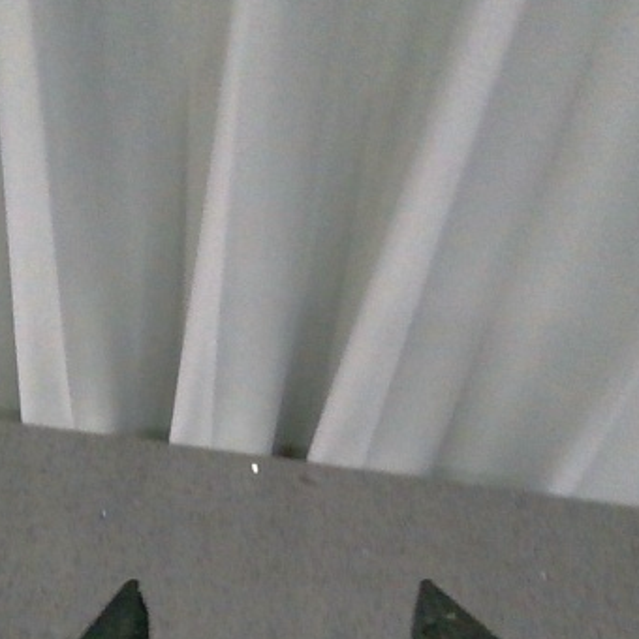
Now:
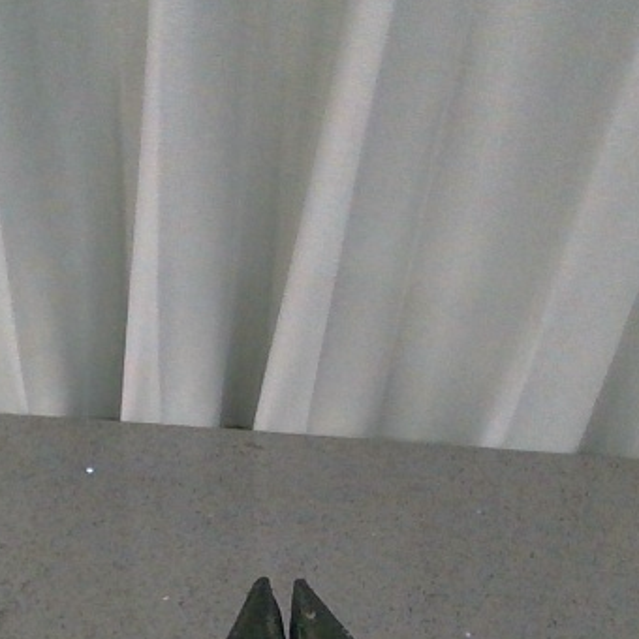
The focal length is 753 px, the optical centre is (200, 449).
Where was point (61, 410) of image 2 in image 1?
[107, 425]
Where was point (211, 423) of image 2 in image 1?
[263, 452]
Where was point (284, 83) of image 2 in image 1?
[375, 104]
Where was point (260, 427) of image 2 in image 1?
[314, 459]
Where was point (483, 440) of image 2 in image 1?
[553, 490]
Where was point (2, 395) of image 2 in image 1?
[48, 409]
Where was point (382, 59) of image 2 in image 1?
[492, 91]
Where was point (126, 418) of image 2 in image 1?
[175, 440]
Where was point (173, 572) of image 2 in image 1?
[221, 633]
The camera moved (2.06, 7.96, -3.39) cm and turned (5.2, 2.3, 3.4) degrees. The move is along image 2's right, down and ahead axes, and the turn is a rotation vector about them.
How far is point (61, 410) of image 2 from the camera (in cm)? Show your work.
Match in image 1: (107, 425)
Lens distortion: small
Without the rotation = (107, 425) rotated by (-5.2, -2.3, -3.4) degrees = (77, 500)
Parallax in y = 500 - 410 = 90 px
Pixels from centre = 500 - 449 = 51 px
Depth = (focal length × move down - pixels from centre × move ahead) / parallax = (753 × 7.96 - 51 × (-3.39)) / 90 = (5993.88 - (-172.89)) / 90 = 6166.77 / 90 = 68.5 cm
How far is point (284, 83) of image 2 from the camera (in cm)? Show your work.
Match in image 1: (375, 104)
Lens distortion: small
Without the rotation = (375, 104) rotated by (-5.2, -2.3, -3.4) degrees = (320, 178)
Parallax in y = 178 - 83 = 95 px
Pixels from centre = 178 - 449 = -271 px
Depth = (focal length × move down - pixels from centre × move ahead) / parallax = (753 × 7.96 - (-271) × (-3.39)) / 95 = (5993.88 - 918.69) / 95 = 5075.19 / 95 = 53.4 cm
